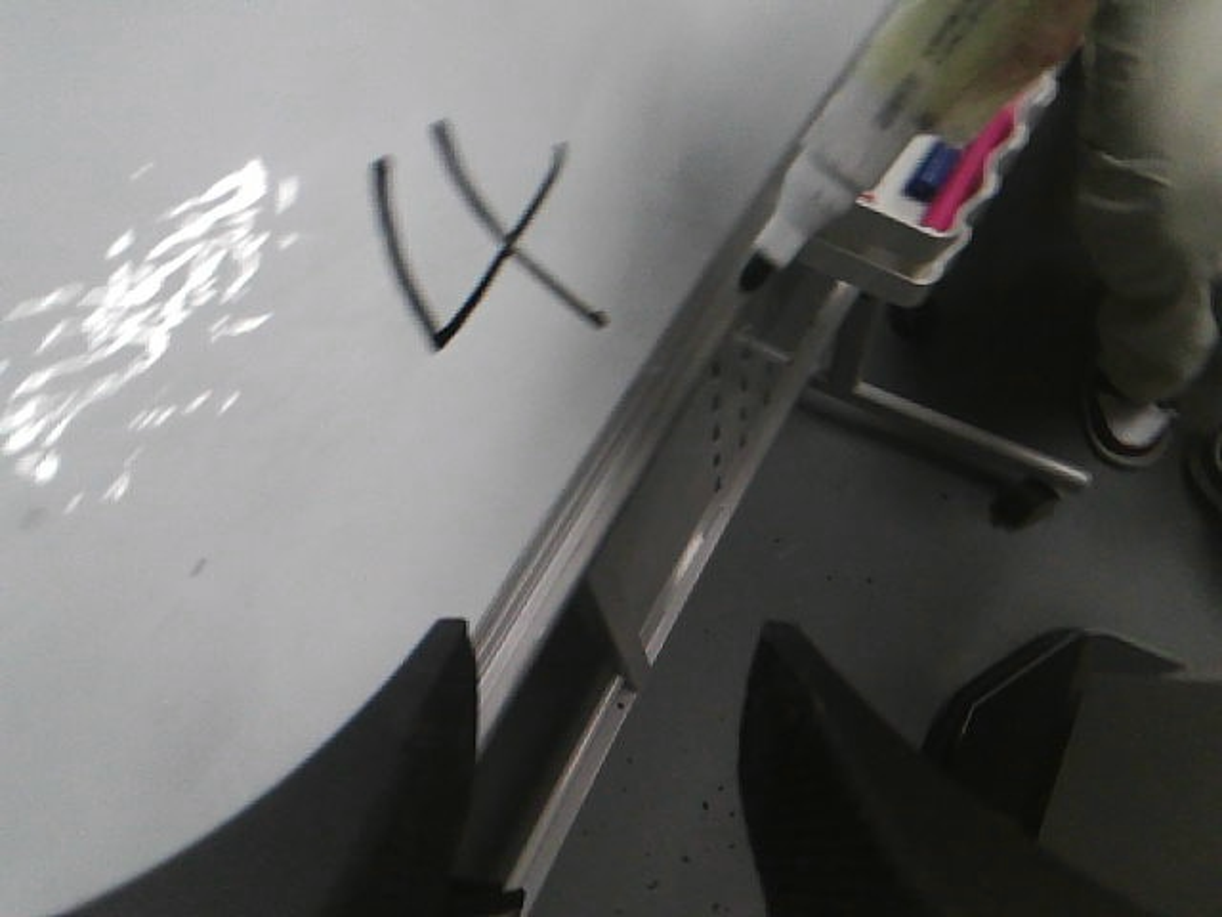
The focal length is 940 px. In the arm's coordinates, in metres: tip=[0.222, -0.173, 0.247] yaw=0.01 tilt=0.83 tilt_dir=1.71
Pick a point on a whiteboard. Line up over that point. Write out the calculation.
Whiteboard: at (256, 482)
Spot straight below the gripper: (699, 877)
Error right in the picture ≈ -0.089 m
Error up in the picture ≈ 0.060 m
Picture right, in the arm's axes = (cos(yaw), sin(yaw)) = (cos(0.01), sin(0.01)) = (1.000, 0.010)
Picture up, in the arm's axes = (-sin(yaw), cos(yaw)) = (-0.010, 1.000)
Move = error right * picture right + error up * picture up = -0.089 * (1.000, 0.010) + 0.060 * (-0.010, 1.000) = (-0.090, 0.059) m
Target = tip + move = (0.222, -0.173) + (-0.090, 0.059) = (0.132, -0.114) m
Distance to move = sqrt((-0.090)^2 + 0.059^2) = 0.108 m
Already lined up (within 0.02 m)? 0.108 >= 0.02, so no
